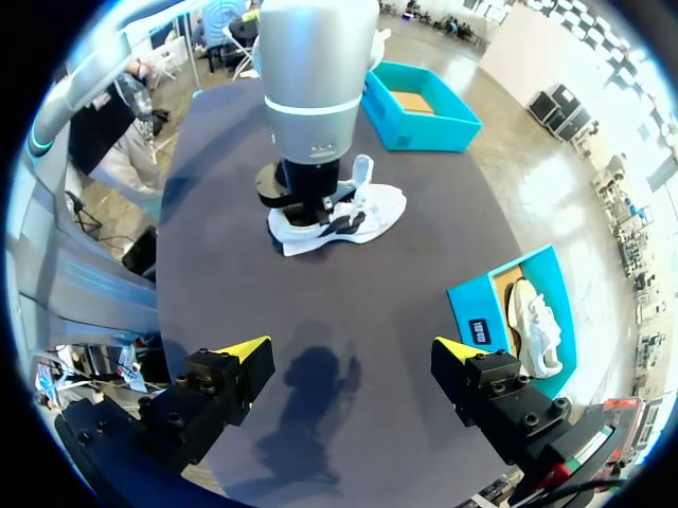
The range from the camera to the surface at (239, 257) is 0.417 metres.
In camera coordinates, the surface at (457, 107) has a depth of 0.572 metres.
Judging by eye, the surface at (176, 242) is 0.396 metres from the camera.
For the surface at (405, 91) versus the surface at (527, 349), closer to the camera is the surface at (527, 349).
The distance from the surface at (215, 165) to the surface at (527, 349) is 0.953 metres.
The camera is separated from the surface at (215, 165) by 0.474 metres.
